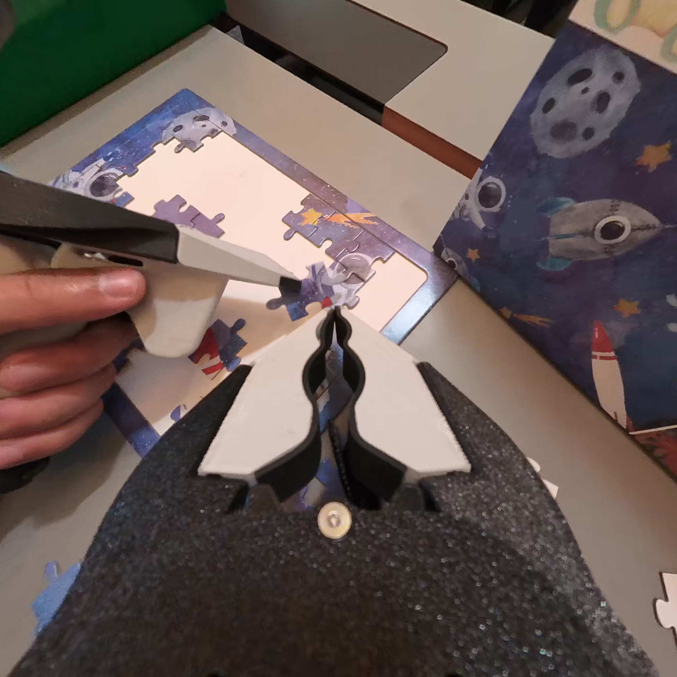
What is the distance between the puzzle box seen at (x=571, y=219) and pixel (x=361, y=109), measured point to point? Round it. 21 centimeters
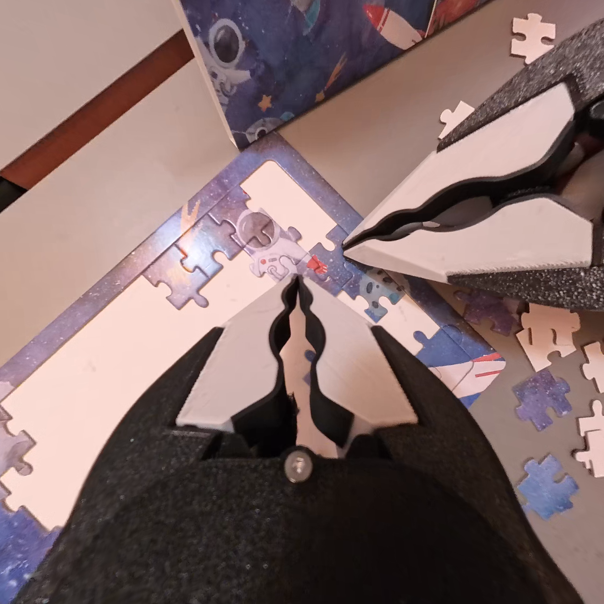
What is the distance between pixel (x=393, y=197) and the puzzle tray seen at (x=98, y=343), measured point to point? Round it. 19 centimeters
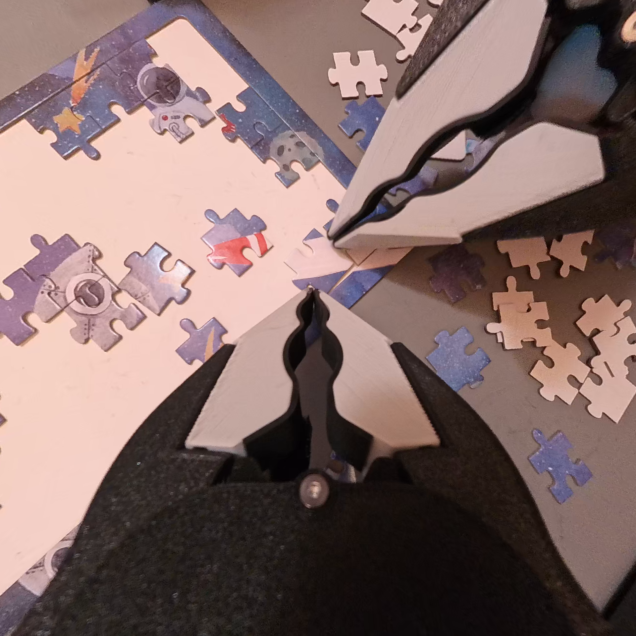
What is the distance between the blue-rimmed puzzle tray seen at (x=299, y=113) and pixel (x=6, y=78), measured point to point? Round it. 16 centimeters
